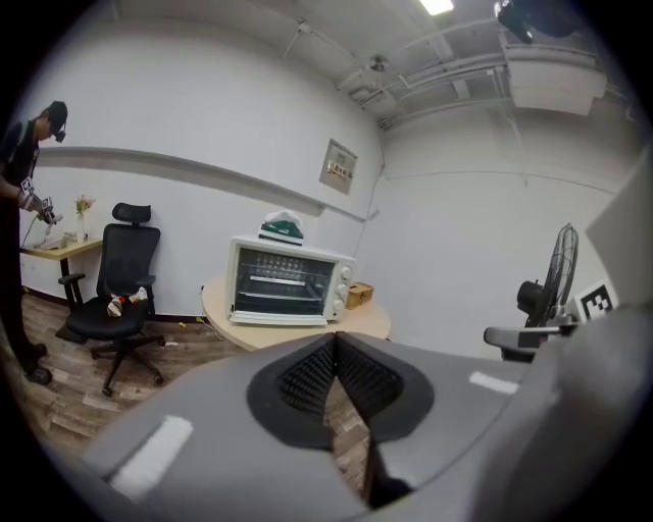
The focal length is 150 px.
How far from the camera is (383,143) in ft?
6.362

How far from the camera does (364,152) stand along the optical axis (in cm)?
177.5

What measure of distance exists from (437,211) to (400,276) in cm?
81.1

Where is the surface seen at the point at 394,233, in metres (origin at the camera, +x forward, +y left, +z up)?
(1.742, -0.778, 0.312)

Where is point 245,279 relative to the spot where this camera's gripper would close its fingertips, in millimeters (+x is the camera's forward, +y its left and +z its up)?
(360, 285, -12)

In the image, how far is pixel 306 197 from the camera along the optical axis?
1.516 m

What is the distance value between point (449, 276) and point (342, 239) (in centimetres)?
125.8

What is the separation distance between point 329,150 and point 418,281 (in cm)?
172.5

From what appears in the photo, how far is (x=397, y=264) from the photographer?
167.0cm

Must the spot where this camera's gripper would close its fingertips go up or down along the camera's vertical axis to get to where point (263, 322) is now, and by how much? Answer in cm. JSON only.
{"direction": "down", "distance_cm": 14.6}

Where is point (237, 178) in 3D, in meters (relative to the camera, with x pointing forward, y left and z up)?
(1.146, 0.810, 0.717)

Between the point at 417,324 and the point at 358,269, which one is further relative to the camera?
the point at 358,269

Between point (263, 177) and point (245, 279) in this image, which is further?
point (263, 177)

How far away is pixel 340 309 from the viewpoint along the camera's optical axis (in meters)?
0.561

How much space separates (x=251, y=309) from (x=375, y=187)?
7.083 feet

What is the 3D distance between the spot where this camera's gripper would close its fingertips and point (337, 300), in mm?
453

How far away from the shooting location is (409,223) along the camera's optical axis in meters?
1.608

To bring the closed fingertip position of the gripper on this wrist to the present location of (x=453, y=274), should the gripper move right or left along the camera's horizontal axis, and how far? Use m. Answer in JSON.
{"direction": "right", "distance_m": 1.160}

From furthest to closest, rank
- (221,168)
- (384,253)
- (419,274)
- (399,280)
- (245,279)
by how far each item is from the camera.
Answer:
(384,253), (399,280), (419,274), (221,168), (245,279)

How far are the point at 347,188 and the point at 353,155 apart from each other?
45.1 cm

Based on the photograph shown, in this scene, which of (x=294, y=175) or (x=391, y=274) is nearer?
(x=294, y=175)

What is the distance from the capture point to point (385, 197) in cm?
188.5

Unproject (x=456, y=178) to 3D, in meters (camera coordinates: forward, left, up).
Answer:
(1.220, -1.329, 0.849)

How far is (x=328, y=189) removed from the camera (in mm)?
1596

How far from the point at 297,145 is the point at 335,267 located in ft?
4.582

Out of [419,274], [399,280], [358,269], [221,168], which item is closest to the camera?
[221,168]

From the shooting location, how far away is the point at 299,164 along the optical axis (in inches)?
52.68
